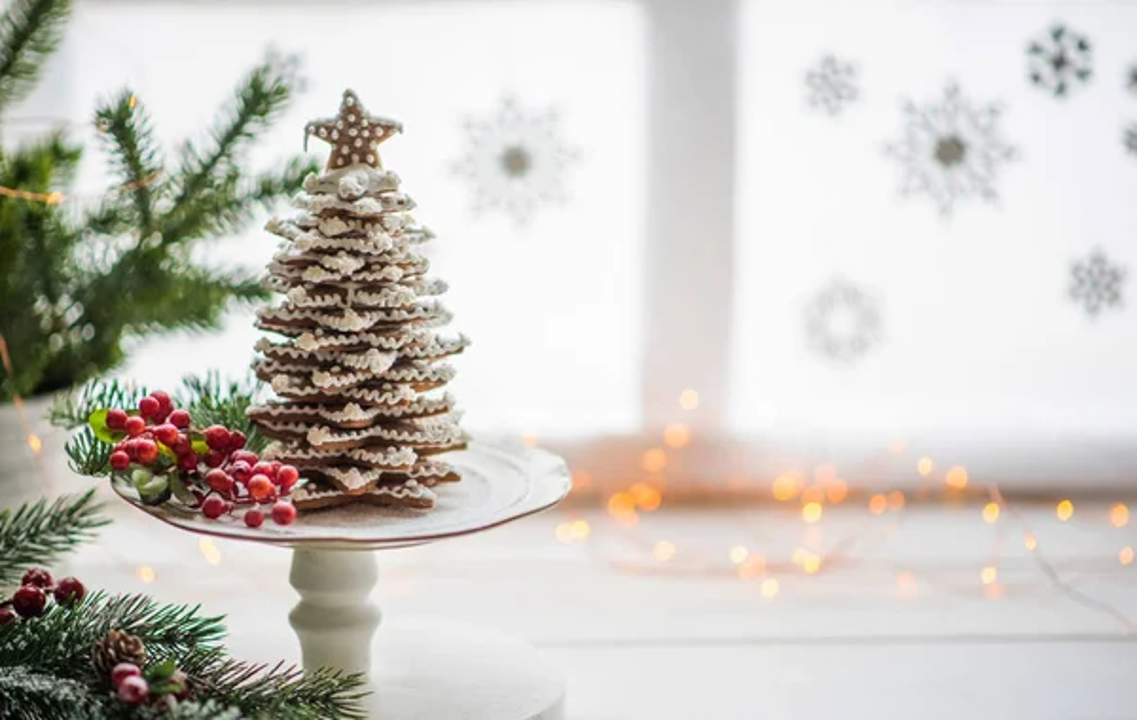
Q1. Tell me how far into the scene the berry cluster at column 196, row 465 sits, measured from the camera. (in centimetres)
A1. 110 centimetres

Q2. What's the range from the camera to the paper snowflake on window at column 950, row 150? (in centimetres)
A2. 158 centimetres

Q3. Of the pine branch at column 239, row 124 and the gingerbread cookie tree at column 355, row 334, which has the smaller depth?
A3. the gingerbread cookie tree

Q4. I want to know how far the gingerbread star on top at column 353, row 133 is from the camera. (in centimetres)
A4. 112 centimetres

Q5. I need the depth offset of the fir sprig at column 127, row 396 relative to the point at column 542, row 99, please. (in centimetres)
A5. -32 centimetres

